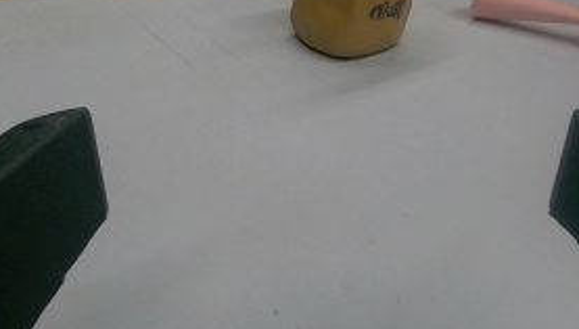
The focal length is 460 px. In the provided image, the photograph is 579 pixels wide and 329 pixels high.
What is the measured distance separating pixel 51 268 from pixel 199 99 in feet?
0.613

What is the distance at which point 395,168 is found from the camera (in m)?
0.216

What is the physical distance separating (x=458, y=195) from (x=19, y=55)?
0.260 meters

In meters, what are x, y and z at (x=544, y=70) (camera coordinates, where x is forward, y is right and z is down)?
(0.318, 0.184, -0.068)

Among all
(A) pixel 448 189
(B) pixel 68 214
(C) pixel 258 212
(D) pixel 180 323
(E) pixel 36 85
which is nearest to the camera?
(B) pixel 68 214

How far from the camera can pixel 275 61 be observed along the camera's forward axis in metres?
0.293

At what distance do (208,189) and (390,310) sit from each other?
0.089 metres

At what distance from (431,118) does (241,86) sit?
0.363ft

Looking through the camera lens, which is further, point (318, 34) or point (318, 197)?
point (318, 34)

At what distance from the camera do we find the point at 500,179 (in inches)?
8.54

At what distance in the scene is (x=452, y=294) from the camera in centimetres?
16.2

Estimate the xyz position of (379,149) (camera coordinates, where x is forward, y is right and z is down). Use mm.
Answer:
(227, 45, -7)

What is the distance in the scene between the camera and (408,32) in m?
0.352

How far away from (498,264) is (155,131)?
165mm

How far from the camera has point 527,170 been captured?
223mm

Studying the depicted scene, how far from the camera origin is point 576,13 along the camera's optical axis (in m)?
0.348

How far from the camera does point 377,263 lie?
171 mm

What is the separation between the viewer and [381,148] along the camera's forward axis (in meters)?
0.229

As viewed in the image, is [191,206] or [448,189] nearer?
[191,206]

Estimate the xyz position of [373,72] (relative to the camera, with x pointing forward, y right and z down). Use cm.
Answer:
(29.3, 5.5, -6.0)

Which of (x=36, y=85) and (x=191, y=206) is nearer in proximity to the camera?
(x=191, y=206)

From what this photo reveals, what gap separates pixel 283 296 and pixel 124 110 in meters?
0.137

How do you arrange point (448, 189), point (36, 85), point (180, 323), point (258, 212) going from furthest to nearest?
point (36, 85) → point (448, 189) → point (258, 212) → point (180, 323)
